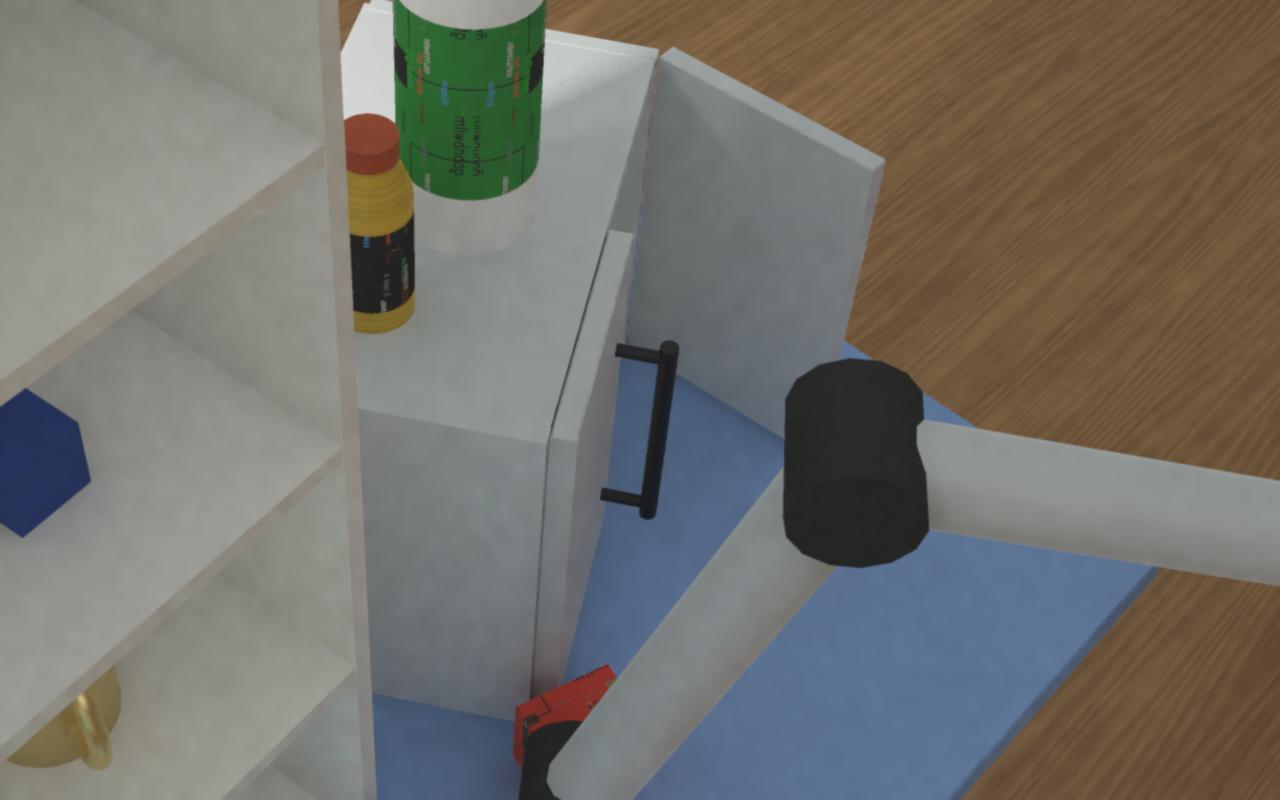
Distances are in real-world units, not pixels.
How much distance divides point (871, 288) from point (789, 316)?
148.2cm

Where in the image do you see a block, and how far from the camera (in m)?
(37, 461), 0.732 m

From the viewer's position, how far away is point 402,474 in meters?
0.957

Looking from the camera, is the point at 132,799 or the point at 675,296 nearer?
the point at 132,799

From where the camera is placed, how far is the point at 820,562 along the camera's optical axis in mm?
767

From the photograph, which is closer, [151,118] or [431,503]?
[151,118]

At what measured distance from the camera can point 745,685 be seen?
1.142 m

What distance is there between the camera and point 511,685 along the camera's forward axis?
42.65 inches

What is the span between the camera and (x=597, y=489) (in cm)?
111.4

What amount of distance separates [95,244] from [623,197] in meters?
0.617

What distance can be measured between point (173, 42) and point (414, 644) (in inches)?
18.55

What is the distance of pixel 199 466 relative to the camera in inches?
30.71

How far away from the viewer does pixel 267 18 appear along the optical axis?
0.643 m

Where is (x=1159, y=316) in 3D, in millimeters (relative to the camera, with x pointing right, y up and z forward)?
(741, 119, 2665)

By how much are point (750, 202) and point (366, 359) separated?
0.311 metres

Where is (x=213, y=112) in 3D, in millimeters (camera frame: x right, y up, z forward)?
(-154, 104, 674)

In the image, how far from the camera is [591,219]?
103.0cm

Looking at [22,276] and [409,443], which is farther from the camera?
[409,443]
